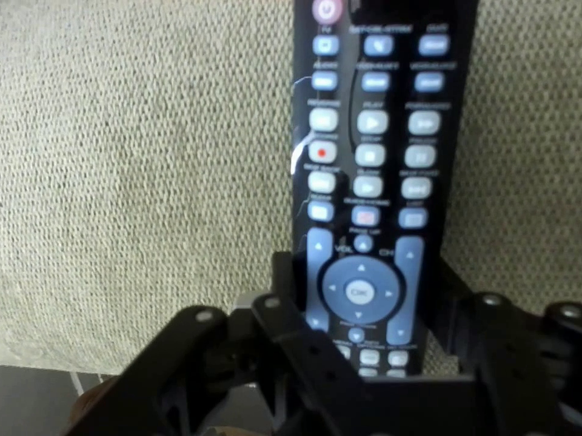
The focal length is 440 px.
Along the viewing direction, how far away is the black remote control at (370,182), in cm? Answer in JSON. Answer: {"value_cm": 13.6}
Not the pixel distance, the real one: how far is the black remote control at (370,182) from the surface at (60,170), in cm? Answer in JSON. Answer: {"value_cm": 15.6}
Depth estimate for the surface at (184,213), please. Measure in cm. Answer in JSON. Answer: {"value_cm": 19.7}
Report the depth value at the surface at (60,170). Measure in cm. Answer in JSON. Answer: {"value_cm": 21.2}
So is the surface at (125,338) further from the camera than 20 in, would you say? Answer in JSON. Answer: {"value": false}
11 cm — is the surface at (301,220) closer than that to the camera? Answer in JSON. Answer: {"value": false}
